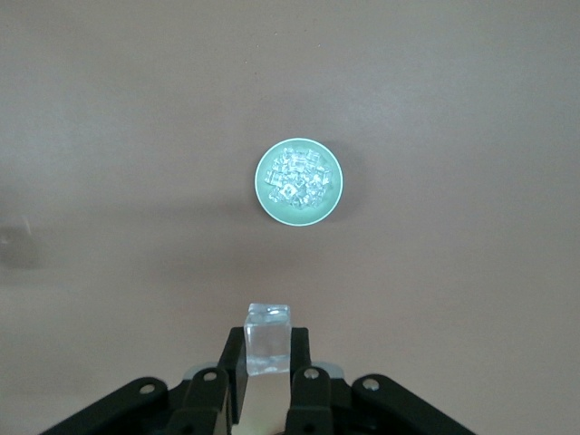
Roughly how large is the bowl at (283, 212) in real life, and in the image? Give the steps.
True size ≈ 14.0 cm
Edge pixels: (298, 138), (298, 226)
Apparent size = 226 − 138 = 88 px
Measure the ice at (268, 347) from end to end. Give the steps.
True size ≈ 3.1 cm
Edge pixels: (268, 304), (268, 372)
Apparent size = 372 − 304 = 68 px
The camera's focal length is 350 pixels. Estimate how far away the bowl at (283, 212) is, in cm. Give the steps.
Distance = focal length × true size ÷ apparent size = 350 × 14.0 ÷ 88 = 55.7 cm
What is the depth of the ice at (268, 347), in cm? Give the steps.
Distance = focal length × true size ÷ apparent size = 350 × 3.1 ÷ 68 = 16.0 cm
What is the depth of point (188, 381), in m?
0.120
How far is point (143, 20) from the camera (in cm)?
55.6
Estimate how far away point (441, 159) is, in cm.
56.2
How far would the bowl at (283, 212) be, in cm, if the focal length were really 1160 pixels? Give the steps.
Distance = focal length × true size ÷ apparent size = 1160 × 14.0 ÷ 88 = 184.5 cm
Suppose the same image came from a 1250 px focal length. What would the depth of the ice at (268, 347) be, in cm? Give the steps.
Distance = focal length × true size ÷ apparent size = 1250 × 3.1 ÷ 68 = 57.0 cm
